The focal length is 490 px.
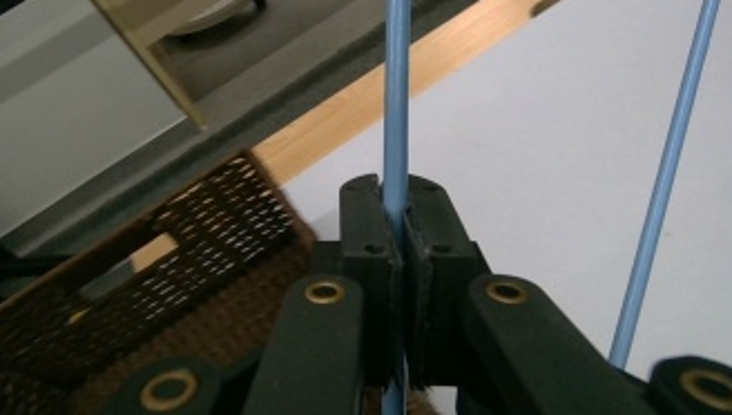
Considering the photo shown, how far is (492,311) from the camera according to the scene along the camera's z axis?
0.069m

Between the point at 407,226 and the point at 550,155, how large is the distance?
0.366 m

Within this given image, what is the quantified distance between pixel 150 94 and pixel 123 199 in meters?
0.331

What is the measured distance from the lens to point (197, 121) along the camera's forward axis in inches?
58.42

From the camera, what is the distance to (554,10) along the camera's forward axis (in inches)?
20.32

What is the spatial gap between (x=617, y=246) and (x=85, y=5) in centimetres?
126.2

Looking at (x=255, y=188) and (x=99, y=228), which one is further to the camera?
(x=99, y=228)

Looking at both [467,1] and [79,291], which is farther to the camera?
[467,1]

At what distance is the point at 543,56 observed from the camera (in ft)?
1.590

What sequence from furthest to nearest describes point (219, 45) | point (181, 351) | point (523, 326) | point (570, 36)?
point (219, 45) > point (570, 36) > point (181, 351) > point (523, 326)

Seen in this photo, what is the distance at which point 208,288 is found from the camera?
42.9cm

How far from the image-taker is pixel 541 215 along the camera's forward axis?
1.295ft

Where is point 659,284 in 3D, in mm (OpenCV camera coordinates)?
(201, 52, 344)

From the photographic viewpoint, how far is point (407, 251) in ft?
0.298

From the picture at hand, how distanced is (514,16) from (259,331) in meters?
0.436

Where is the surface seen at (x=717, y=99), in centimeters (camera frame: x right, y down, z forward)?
(28.8, -8.9, 40.7)

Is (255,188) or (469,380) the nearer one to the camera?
(469,380)

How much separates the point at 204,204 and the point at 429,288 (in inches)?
12.72

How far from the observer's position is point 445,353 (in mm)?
83

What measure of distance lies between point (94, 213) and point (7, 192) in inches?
9.07

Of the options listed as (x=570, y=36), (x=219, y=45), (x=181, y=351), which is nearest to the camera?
(x=181, y=351)

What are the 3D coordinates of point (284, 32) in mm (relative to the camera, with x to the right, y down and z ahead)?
(-284, -611, 1651)

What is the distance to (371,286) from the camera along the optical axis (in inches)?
3.14
